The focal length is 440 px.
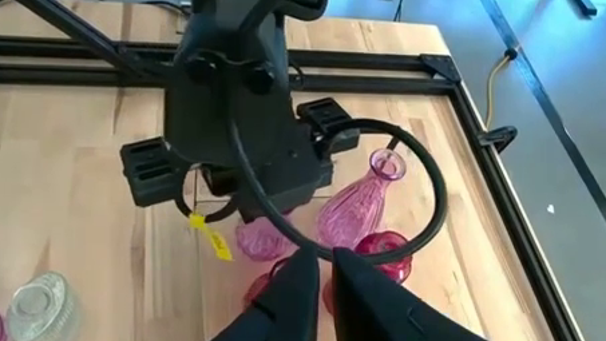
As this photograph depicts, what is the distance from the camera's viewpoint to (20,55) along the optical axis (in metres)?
0.600

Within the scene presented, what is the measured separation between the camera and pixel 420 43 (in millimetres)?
821

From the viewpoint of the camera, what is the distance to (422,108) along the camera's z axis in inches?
28.86

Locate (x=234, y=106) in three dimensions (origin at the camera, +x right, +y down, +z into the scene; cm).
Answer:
(-3.1, -2.9, 19.5)

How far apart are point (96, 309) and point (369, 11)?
227.6cm

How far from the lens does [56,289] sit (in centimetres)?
38.5

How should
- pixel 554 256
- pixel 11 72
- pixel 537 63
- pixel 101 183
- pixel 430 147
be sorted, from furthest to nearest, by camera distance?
1. pixel 537 63
2. pixel 554 256
3. pixel 430 147
4. pixel 11 72
5. pixel 101 183

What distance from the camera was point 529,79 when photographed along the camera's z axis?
7.711 feet

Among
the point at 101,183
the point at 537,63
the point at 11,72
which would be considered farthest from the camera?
the point at 537,63

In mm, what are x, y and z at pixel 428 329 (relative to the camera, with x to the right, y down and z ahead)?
(19, 24, 64)

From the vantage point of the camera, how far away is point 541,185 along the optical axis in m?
1.929

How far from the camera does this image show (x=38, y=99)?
22.62 inches

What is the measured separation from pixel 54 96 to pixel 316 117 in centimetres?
42.7

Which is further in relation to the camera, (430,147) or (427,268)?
(430,147)

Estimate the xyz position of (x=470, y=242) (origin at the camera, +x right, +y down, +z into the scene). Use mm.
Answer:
(230, 100, 602)

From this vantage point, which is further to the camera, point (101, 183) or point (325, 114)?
point (101, 183)

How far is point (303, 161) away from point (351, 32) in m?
0.585

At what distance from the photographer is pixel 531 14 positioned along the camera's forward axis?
2.739m

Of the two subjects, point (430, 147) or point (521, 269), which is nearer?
point (521, 269)

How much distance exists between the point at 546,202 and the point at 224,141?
1.995 meters

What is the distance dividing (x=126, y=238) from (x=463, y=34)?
2.404 metres

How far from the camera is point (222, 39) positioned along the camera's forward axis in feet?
0.589

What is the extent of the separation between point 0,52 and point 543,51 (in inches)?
105.71
